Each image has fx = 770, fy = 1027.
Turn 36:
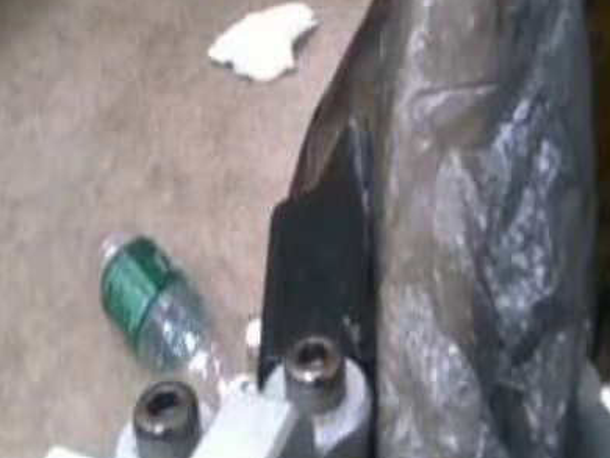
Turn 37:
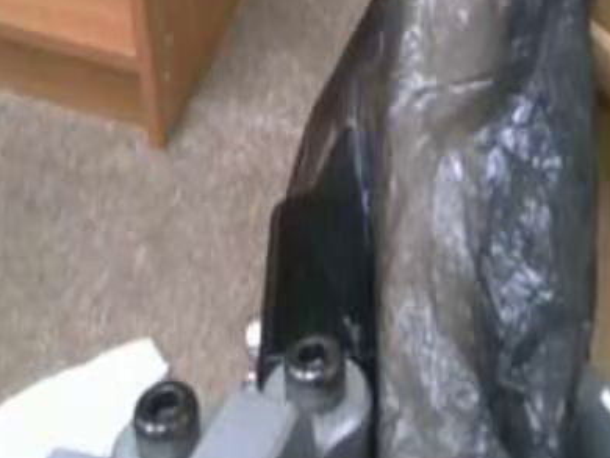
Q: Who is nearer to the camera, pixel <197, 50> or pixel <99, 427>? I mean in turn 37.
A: Pixel <99, 427>.
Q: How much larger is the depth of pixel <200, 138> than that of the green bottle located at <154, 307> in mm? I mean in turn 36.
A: 197 millimeters.
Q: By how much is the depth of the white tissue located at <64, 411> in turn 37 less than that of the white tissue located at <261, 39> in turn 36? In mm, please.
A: 369 millimeters.
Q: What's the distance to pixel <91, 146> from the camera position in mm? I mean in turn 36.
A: 783 millimeters.
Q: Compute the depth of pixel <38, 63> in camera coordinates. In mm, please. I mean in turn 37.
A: 648 millimeters.
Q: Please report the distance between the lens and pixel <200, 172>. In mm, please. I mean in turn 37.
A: 617 millimeters.
